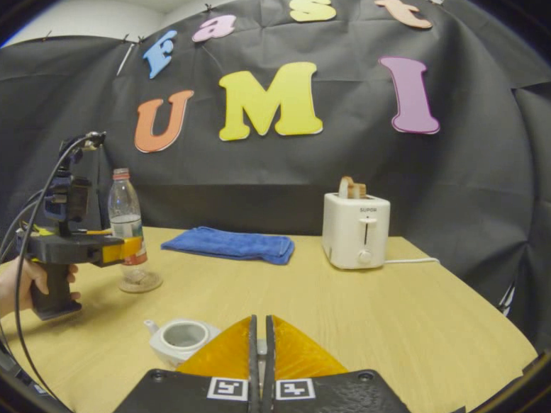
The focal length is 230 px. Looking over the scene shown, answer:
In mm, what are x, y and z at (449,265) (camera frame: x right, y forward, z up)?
(566, 547, -202)

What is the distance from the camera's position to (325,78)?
0.619 meters

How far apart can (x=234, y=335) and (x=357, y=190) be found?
1.583ft

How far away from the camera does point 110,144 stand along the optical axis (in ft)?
2.877

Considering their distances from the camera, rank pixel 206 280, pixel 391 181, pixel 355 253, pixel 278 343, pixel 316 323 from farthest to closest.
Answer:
pixel 391 181
pixel 355 253
pixel 206 280
pixel 316 323
pixel 278 343

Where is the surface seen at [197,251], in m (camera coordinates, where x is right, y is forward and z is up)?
(-0.203, 0.555, -0.133)

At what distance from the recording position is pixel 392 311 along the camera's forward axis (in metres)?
0.279

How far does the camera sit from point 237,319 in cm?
27.9

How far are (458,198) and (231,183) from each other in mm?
742

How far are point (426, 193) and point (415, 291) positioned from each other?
388 mm

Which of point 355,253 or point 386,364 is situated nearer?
point 386,364

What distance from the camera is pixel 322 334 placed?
9.68 inches

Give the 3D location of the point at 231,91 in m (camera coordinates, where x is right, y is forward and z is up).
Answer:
(-0.158, 0.740, 0.492)

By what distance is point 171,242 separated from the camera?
584mm

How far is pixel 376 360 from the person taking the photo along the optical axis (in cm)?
17.9

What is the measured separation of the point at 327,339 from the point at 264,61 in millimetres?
928

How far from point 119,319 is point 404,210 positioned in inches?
29.88

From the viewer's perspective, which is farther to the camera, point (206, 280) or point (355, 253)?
point (355, 253)

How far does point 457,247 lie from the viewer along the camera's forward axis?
53.4 centimetres

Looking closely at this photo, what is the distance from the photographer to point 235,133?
2.459 feet

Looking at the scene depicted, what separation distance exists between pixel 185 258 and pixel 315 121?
22.85 inches

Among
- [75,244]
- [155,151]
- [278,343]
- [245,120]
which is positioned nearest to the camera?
[278,343]

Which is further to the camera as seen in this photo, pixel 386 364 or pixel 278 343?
pixel 386 364
